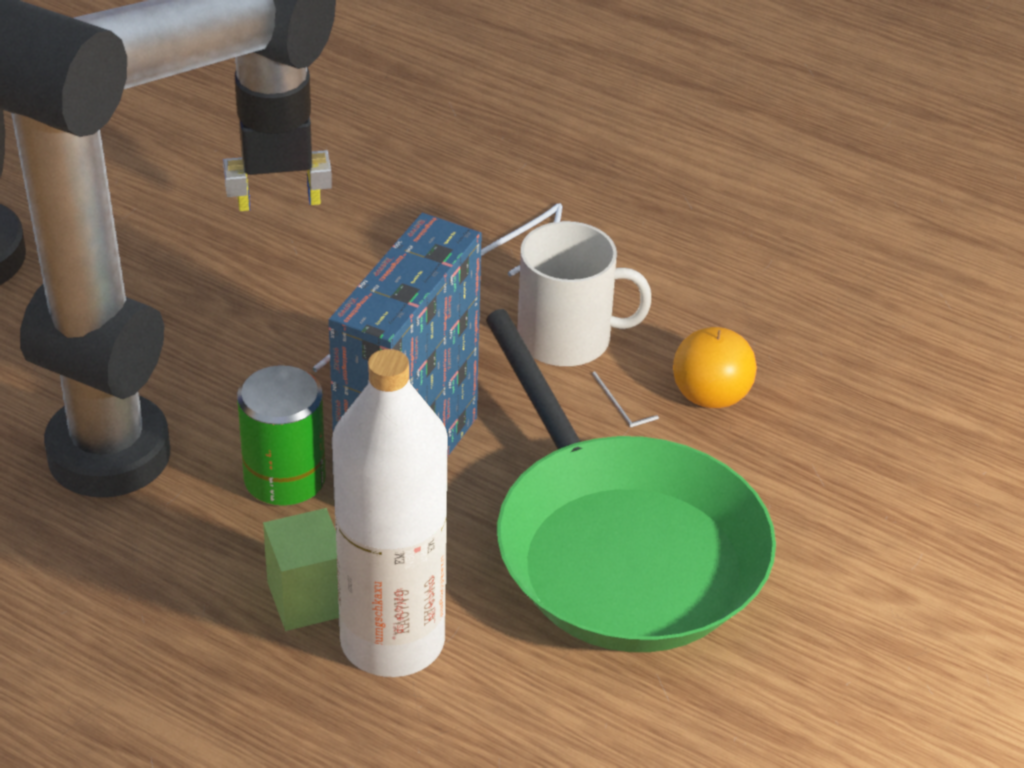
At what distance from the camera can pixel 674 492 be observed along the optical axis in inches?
74.58

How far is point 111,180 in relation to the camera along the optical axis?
7.290 feet

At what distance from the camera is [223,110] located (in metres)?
2.32

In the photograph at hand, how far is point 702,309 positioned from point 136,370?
591 millimetres

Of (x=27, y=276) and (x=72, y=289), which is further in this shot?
(x=27, y=276)

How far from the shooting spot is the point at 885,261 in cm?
216.0

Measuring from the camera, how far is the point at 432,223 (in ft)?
5.99

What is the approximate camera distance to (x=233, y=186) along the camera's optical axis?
6.596ft

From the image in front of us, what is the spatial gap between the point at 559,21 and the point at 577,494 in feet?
2.58

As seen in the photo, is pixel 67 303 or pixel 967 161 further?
pixel 967 161

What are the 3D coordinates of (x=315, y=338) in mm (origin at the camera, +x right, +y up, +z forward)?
(-192, 44, 2046)

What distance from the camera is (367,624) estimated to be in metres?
1.70

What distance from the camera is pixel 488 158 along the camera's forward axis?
2.27 metres

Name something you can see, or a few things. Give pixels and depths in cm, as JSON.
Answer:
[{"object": "bottle", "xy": [390, 523], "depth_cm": 161.4}, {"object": "block", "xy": [303, 568], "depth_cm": 172.7}]

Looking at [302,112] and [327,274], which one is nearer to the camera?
[302,112]

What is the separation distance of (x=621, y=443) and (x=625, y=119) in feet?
1.84

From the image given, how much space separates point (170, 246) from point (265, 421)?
0.41 meters

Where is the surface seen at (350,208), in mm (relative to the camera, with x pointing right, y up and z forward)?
(-169, 184, 2199)
